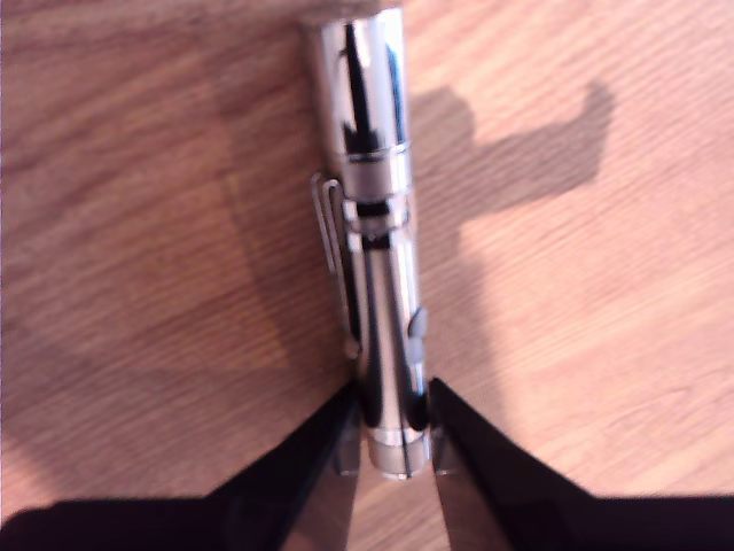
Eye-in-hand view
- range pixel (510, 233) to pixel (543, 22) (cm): 5
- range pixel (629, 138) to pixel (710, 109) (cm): 2
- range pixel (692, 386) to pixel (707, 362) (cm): 1
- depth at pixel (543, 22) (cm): 11
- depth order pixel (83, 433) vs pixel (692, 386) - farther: pixel (692, 386)
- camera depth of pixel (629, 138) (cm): 13
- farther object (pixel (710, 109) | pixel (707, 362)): pixel (707, 362)
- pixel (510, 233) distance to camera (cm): 13
